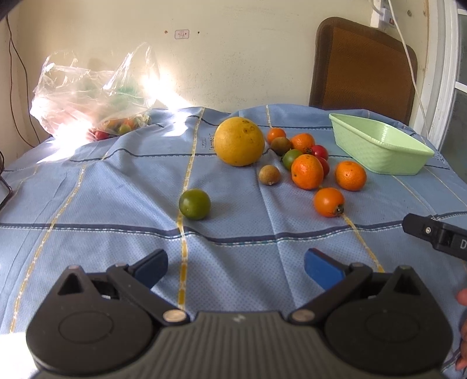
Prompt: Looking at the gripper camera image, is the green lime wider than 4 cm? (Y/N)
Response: N

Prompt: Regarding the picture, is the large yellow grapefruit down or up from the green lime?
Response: up

